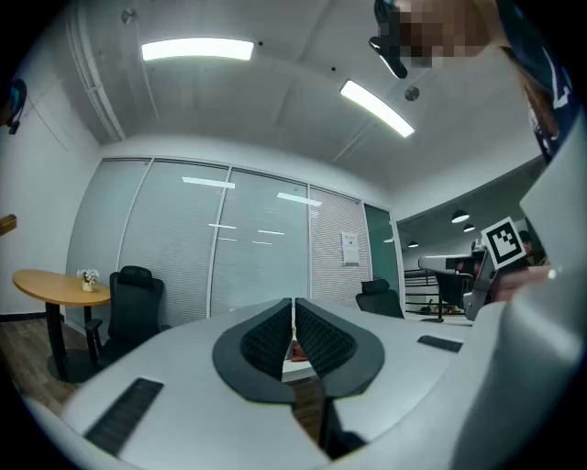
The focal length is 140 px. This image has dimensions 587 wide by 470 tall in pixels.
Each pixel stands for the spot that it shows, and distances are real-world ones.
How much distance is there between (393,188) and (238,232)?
3.302 m

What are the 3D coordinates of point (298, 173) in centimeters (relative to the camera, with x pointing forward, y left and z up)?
(198.6, -9.5, 87.7)

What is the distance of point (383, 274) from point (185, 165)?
344.2 centimetres

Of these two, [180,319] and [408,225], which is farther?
[408,225]

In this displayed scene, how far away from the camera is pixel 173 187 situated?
1.275 meters

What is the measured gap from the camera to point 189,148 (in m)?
1.444

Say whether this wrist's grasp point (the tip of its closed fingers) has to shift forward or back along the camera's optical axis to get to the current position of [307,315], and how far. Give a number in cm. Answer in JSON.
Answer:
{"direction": "back", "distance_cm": 2.2}

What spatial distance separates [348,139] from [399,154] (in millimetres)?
1287

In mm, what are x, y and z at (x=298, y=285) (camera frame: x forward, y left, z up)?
(1526, -73, -629)

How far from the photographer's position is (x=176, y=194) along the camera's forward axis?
1.275 metres

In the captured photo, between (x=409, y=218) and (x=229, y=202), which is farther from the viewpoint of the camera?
(x=409, y=218)

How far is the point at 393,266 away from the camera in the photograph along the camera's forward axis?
2.288 metres

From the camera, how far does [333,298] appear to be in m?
1.631

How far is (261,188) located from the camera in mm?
1694

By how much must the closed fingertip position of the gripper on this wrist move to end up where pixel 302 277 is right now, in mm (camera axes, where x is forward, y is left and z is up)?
(1458, -109, -490)

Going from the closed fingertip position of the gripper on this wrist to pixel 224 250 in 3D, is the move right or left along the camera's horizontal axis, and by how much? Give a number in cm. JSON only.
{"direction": "left", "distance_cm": 71.2}

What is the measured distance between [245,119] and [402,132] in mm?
2462

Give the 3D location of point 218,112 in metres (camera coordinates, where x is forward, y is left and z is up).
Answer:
(1.722, 1.224, 1.987)

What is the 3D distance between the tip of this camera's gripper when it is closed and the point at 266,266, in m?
1.417

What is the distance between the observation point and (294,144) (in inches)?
84.49

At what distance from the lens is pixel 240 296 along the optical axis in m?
1.276

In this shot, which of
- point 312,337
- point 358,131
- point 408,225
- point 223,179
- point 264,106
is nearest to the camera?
point 312,337

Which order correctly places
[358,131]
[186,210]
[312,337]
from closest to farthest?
1. [312,337]
2. [186,210]
3. [358,131]

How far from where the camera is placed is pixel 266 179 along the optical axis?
5.769 ft

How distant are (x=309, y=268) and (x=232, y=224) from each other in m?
1.022

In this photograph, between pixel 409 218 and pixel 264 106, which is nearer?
pixel 264 106

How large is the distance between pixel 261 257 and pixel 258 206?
609mm
